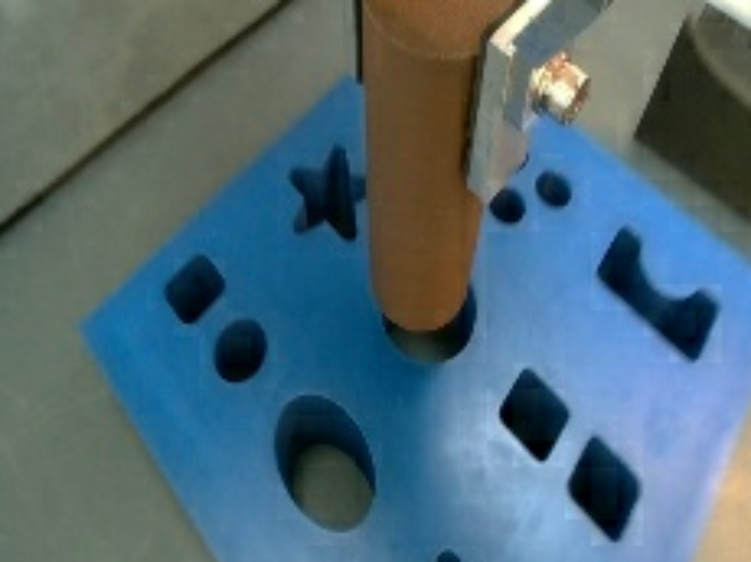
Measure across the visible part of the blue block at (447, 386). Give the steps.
Real size ≈ 24.9 cm
Edges: (139, 274), (716, 484)
Size in the image = √((716 - 139)² + (484 - 274)²) = 614 px
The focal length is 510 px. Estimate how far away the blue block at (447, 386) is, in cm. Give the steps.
Depth = focal length × real size / size in the image = 510 × 24.9 / 614 = 20.7 cm
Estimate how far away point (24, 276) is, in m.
0.284
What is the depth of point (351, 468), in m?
0.241
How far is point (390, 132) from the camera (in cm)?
13.8
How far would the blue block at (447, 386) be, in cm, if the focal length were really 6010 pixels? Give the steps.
Depth = focal length × real size / size in the image = 6010 × 24.9 / 614 = 243.7 cm
